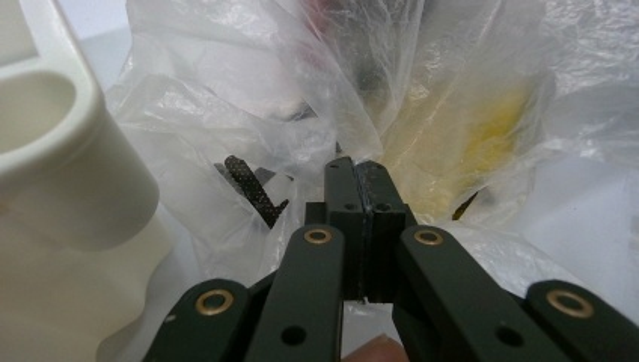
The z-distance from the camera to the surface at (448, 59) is 14.0 centimetres.
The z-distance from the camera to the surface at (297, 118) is 14.5 centimetres.
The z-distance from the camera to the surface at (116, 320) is 9.6 centimetres.
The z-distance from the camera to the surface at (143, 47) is 17.2 centimetres.
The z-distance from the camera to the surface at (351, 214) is 8.1 centimetres.
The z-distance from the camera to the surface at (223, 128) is 14.6 centimetres.
